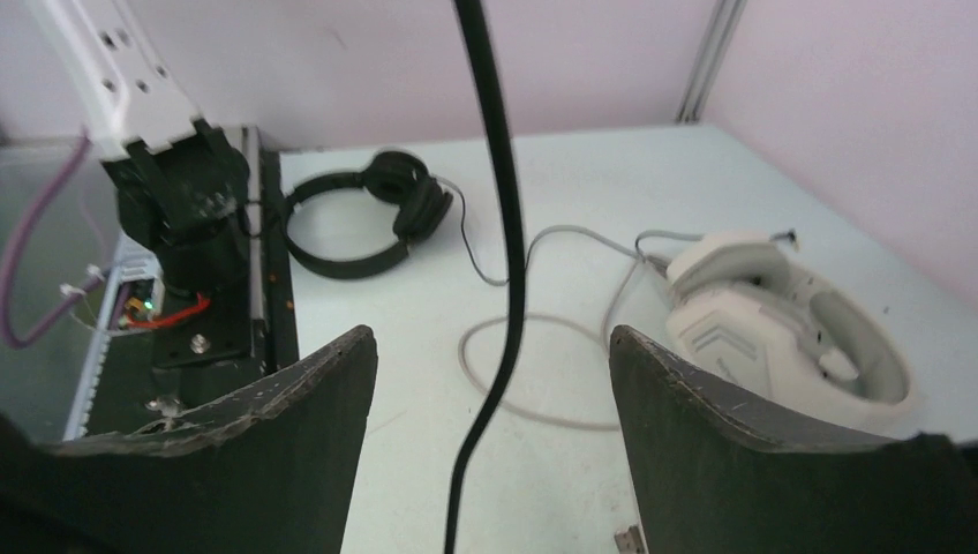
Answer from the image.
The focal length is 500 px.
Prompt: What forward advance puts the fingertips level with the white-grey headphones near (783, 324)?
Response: 123 millimetres

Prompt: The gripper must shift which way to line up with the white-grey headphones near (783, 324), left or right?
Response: right

